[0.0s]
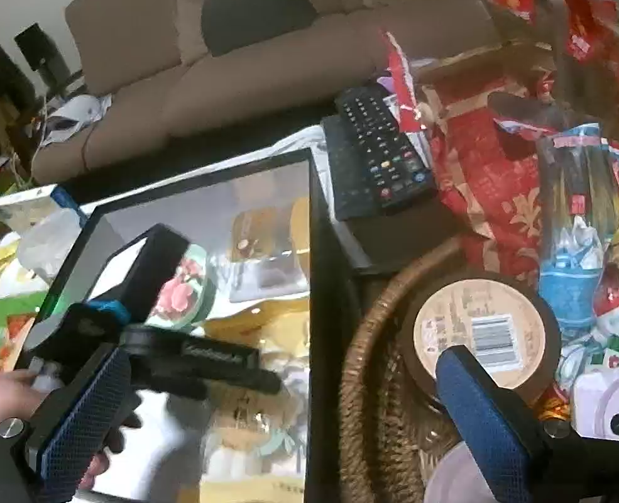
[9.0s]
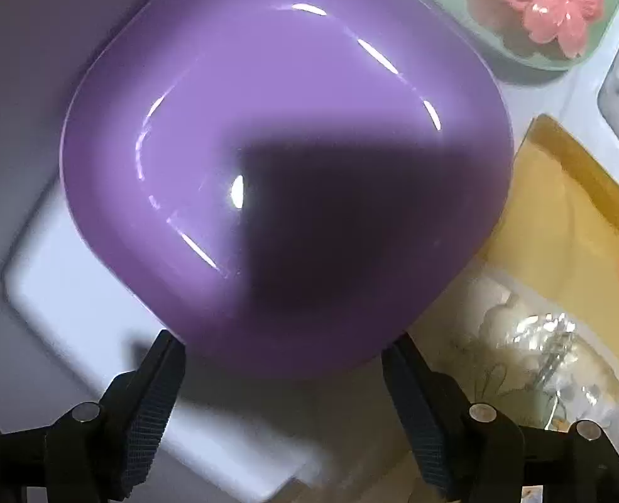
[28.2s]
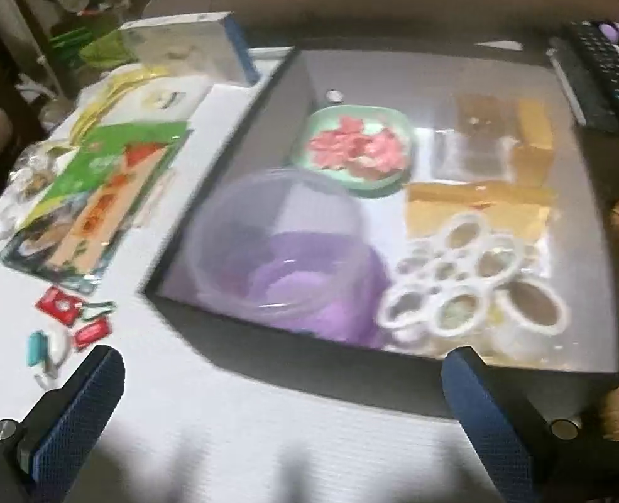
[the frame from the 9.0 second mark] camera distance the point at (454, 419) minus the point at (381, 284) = -51 mm
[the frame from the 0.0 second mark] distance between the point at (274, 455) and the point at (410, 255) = 217 mm
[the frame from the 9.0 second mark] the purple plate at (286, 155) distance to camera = 123 mm
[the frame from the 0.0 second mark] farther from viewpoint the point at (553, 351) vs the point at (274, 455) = The point at (274, 455)
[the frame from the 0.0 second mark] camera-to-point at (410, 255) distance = 363 mm
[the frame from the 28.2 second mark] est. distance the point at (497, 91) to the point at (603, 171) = 144 mm
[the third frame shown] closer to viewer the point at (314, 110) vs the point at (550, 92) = The point at (550, 92)
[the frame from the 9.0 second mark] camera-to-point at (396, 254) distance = 124 mm
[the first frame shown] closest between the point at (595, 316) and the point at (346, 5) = The point at (595, 316)
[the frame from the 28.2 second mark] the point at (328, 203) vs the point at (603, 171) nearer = The point at (328, 203)
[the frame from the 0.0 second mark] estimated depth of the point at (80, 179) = 1146 mm
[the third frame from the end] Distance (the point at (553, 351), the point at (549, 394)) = 72 mm
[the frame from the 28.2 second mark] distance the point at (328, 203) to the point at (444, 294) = 102 mm
